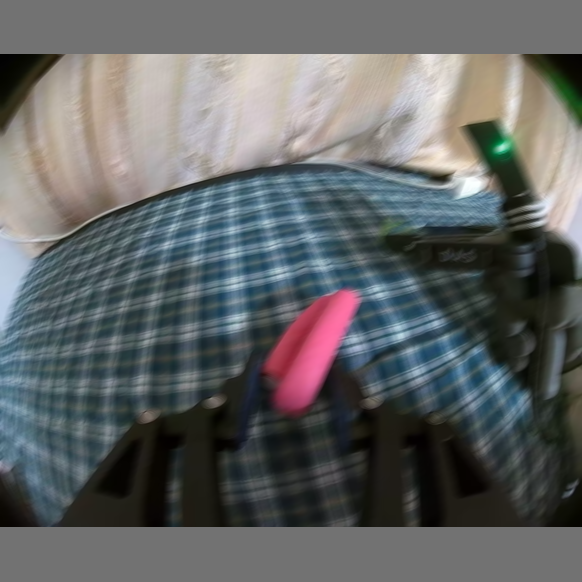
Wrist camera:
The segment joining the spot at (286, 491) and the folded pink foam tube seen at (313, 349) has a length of 85 mm.
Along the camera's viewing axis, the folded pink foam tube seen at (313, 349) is 102 mm out.
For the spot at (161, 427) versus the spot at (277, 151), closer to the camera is the spot at (161, 427).
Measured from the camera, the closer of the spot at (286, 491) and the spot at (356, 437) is the spot at (356, 437).
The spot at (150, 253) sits 210 mm from the camera.
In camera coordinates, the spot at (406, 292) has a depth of 173 mm.
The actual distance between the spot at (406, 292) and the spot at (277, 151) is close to 306 mm.
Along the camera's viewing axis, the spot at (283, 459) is 102 mm out.
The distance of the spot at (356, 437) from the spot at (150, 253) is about 252 mm.
